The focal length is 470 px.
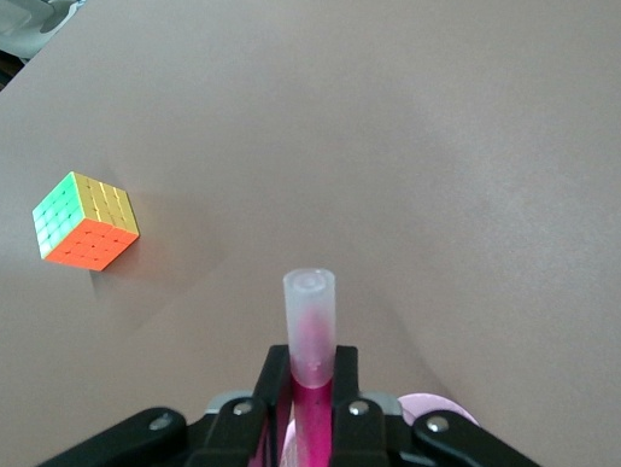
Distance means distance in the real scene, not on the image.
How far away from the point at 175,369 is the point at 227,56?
0.29 meters

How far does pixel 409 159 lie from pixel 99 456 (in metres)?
0.27

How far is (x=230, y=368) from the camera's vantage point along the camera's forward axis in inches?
14.08

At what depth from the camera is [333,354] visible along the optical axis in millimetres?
149

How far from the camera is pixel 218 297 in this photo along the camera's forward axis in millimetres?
381

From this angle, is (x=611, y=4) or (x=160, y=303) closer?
(x=611, y=4)

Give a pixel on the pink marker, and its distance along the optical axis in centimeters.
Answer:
(310,333), 14.1 centimeters

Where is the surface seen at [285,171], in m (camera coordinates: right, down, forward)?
(-0.020, -0.050, 0.377)

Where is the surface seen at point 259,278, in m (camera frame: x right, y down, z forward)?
(-0.038, 0.034, 0.364)

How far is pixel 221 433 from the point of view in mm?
110

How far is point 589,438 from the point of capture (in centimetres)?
22.9

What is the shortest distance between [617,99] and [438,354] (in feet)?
0.60

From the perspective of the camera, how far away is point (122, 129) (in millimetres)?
509

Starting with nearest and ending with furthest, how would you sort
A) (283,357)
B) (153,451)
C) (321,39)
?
1. (153,451)
2. (283,357)
3. (321,39)

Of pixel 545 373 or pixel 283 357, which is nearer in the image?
pixel 283 357

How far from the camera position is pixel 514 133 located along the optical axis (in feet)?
0.94

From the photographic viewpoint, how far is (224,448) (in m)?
0.10

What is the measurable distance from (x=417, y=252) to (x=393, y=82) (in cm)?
13.3
